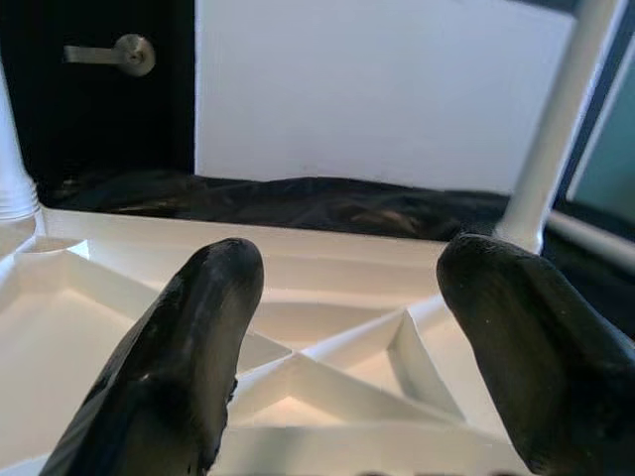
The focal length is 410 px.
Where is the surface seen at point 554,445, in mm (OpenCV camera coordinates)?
(37, 32, 63)

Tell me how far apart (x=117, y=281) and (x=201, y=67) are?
0.457 metres

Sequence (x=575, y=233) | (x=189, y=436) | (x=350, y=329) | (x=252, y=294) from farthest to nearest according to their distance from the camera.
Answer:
1. (x=575, y=233)
2. (x=350, y=329)
3. (x=252, y=294)
4. (x=189, y=436)

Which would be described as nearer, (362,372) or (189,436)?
(189,436)

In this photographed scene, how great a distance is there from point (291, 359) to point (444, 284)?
142 mm

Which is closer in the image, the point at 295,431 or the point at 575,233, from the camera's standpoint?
the point at 295,431

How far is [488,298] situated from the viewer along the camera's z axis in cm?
8.0

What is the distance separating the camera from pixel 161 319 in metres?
0.064

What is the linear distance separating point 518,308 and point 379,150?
71.6cm

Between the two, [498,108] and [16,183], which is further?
[498,108]

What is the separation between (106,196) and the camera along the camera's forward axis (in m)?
0.448

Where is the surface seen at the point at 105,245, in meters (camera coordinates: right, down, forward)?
(-0.164, 0.005, 0.308)

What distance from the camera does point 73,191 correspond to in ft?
1.483

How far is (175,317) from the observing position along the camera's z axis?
64mm

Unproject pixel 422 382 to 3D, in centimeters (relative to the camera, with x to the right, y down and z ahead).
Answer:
(6.1, 8.5, 23.8)

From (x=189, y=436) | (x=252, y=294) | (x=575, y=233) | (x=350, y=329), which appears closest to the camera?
(x=189, y=436)

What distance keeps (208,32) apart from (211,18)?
0.020m

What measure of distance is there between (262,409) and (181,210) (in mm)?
328

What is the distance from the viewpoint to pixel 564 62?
0.363 metres

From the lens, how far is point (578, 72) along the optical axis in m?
0.353

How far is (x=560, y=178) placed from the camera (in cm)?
39.2

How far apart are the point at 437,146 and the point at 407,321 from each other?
1.912ft

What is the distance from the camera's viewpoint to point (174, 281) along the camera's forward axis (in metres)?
0.074
